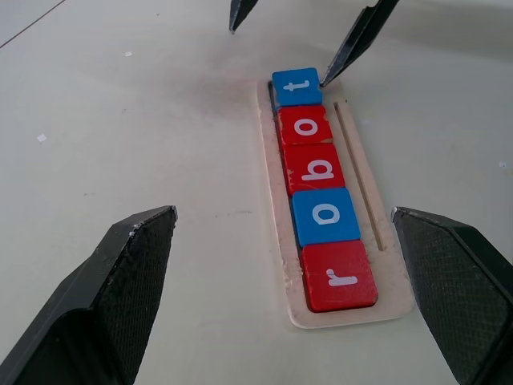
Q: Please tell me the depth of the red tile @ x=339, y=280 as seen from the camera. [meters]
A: 0.147 meters, roughly.
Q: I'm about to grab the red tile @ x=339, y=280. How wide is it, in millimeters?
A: About 32 millimeters across.
